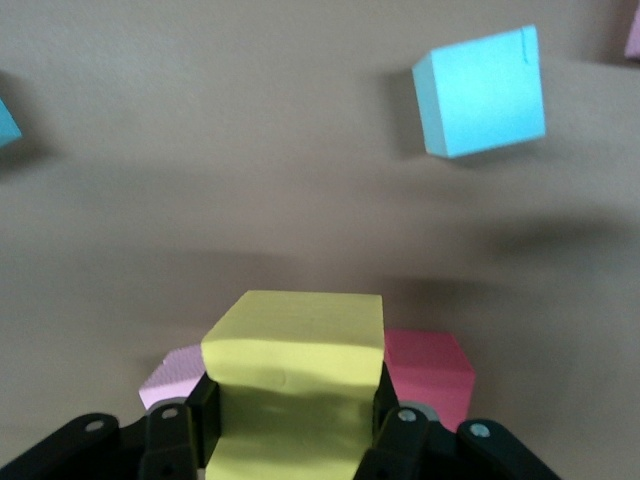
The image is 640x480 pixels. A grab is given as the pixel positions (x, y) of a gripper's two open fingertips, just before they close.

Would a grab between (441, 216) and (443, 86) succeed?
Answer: No

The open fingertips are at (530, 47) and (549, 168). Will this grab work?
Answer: No

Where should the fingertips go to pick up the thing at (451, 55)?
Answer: [[460, 29], [486, 164]]

